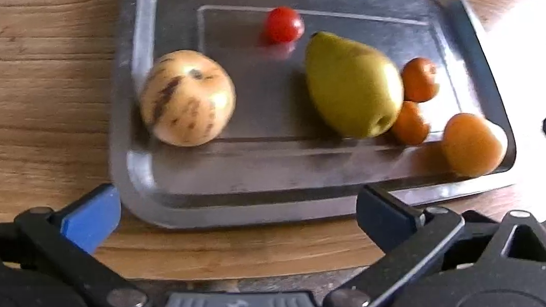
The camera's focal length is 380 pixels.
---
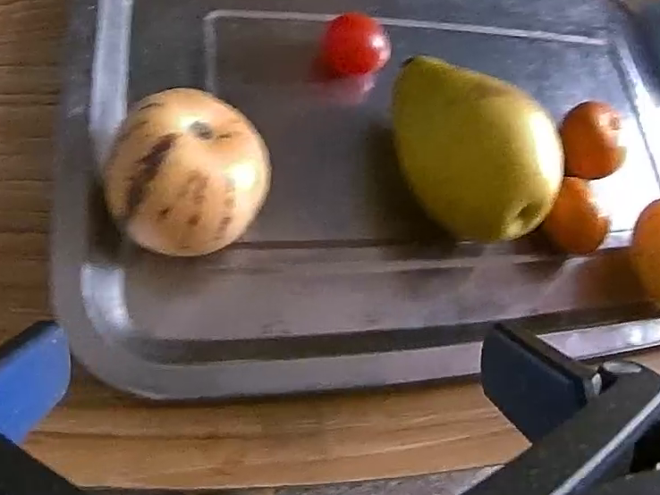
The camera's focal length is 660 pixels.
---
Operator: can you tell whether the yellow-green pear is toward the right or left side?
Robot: right
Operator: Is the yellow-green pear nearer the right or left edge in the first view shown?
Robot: right
